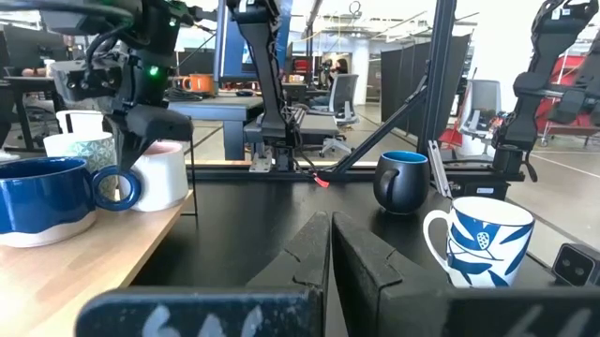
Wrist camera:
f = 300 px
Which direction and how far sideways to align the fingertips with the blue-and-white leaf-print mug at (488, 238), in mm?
185 millimeters to the right.

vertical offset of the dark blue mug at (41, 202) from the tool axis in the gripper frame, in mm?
95 millimeters down.

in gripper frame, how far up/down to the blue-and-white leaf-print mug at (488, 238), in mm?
118 millimeters down.

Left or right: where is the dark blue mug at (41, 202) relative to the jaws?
Left.

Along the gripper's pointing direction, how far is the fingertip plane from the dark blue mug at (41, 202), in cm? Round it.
Roughly 21 centimeters.

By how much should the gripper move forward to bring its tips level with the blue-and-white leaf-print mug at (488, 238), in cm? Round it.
Roughly 18 centimeters.

